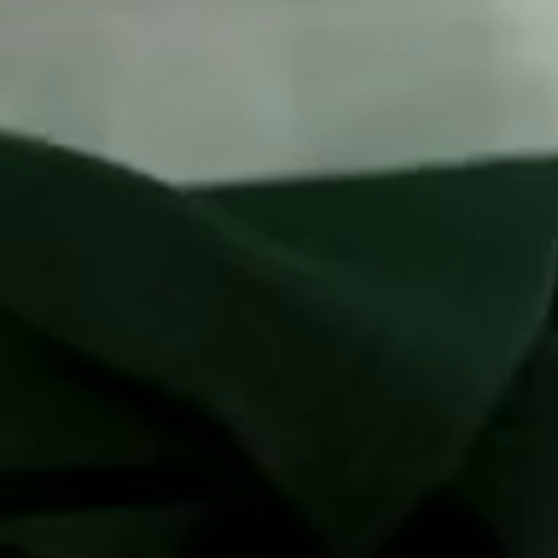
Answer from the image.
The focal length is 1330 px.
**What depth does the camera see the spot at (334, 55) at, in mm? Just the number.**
271

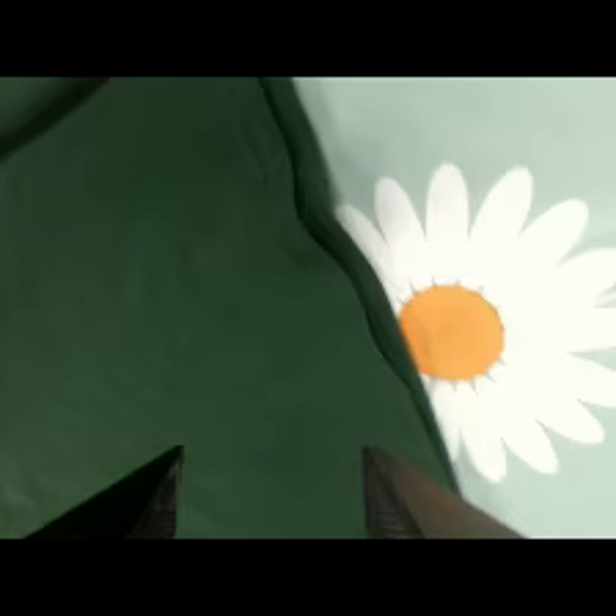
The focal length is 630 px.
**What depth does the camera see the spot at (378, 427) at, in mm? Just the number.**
278

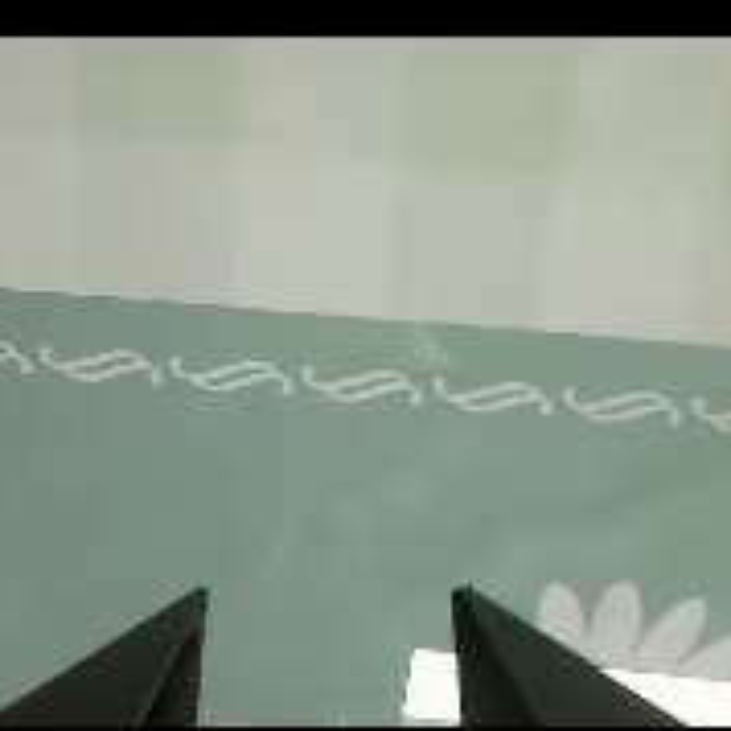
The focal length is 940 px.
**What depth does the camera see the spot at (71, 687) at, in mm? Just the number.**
138

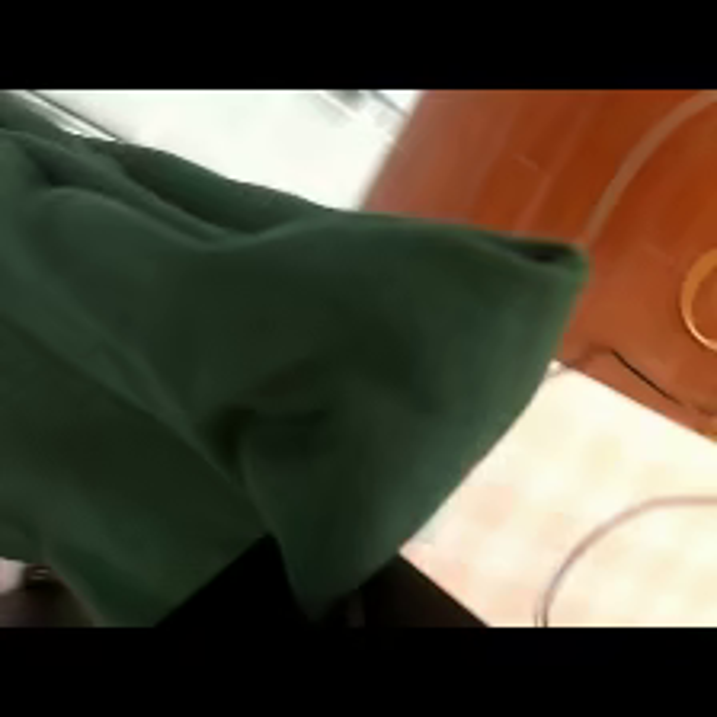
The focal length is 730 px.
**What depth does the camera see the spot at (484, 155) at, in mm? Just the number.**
503

